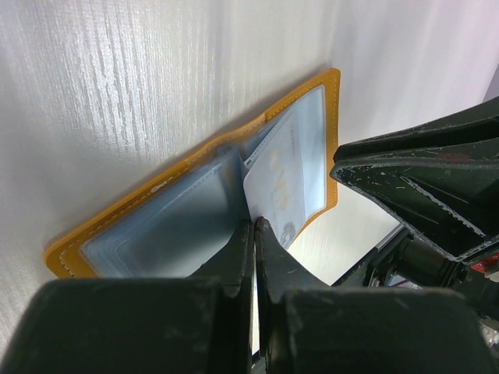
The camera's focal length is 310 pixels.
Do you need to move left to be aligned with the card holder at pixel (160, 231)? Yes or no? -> yes
